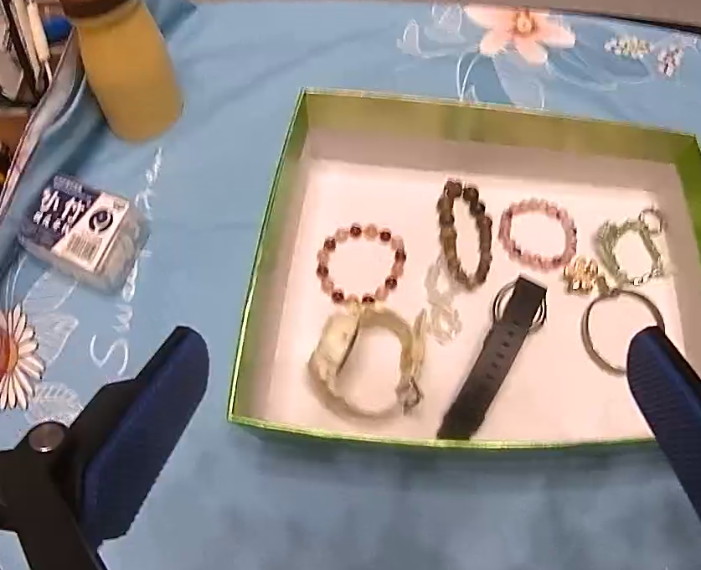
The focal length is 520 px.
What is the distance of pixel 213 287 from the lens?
335 millimetres

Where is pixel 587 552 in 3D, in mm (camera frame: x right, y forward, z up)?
(131, 255, -168)

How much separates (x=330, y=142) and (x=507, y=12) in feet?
0.839

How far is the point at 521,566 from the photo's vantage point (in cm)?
25.6

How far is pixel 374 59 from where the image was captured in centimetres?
42.1

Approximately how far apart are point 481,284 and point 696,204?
161 mm

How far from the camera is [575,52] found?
16.77 inches

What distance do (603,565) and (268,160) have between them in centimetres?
36.1

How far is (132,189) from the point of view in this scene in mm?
366

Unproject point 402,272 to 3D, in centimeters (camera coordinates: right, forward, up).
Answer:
(3.4, 33.4, 0.8)

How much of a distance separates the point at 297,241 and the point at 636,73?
1.200 ft

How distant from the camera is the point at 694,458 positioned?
0.076 m

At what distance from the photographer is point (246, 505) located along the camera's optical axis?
0.278 meters

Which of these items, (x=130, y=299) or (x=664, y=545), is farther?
(x=130, y=299)

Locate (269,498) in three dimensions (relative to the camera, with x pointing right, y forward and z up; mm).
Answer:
(-49, 279, -125)

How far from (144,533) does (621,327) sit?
1.080 ft

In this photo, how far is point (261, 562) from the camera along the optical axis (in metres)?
0.263

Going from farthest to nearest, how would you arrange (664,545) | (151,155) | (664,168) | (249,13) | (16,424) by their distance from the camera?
1. (249,13)
2. (151,155)
3. (664,168)
4. (16,424)
5. (664,545)

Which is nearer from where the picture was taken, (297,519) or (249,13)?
(297,519)

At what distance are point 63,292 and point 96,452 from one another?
30.3 cm

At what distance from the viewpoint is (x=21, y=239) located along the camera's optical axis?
320 millimetres

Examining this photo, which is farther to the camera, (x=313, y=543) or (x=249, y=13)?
(x=249, y=13)

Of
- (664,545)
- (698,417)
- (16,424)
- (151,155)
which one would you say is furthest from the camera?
(151,155)
